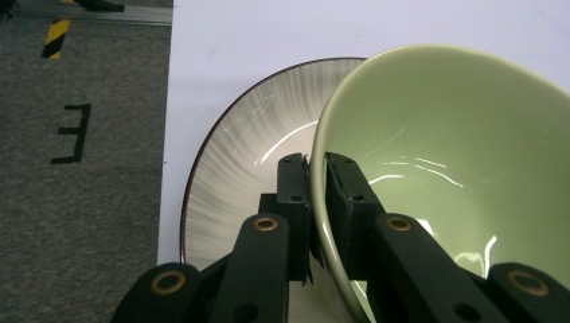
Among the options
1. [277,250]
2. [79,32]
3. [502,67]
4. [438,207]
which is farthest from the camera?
[79,32]

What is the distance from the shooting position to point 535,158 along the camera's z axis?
111 millimetres

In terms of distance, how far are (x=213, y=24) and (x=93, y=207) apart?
2.283ft

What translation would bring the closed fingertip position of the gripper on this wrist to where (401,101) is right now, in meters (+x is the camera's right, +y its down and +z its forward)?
(0.037, -0.031, 0.006)

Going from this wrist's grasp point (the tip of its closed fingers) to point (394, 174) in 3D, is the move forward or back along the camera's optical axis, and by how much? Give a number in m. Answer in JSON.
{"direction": "forward", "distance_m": 0.027}

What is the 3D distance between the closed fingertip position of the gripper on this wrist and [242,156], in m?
0.040

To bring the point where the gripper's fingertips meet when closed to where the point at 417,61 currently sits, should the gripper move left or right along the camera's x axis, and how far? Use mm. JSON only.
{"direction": "right", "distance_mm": 37}

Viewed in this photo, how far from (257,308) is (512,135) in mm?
121

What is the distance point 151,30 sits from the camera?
1017 mm

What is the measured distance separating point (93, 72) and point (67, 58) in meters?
0.096

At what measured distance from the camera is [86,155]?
2.516 ft

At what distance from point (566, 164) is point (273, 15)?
189 millimetres

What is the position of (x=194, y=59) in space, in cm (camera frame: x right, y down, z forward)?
(-5.5, -6.2, 17.9)

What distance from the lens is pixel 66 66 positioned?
88.3cm

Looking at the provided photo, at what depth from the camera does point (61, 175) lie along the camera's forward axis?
0.733 m

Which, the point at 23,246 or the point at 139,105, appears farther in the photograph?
the point at 139,105

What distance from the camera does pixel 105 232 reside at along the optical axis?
0.692 m

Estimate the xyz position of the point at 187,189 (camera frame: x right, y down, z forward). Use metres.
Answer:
(-0.036, 0.011, 0.108)

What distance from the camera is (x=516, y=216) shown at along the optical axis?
4.81 inches

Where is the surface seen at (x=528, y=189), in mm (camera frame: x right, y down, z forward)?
(100, 12, 118)

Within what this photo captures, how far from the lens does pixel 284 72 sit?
0.473ft

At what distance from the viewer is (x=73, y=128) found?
79.4 cm

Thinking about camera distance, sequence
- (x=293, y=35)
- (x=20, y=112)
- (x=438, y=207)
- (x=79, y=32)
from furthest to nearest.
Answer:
1. (x=79, y=32)
2. (x=20, y=112)
3. (x=293, y=35)
4. (x=438, y=207)

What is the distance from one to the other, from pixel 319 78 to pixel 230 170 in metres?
0.069

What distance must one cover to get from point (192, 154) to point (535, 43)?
0.311m

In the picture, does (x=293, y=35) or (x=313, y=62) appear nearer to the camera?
(x=313, y=62)

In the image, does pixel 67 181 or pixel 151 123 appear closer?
pixel 67 181
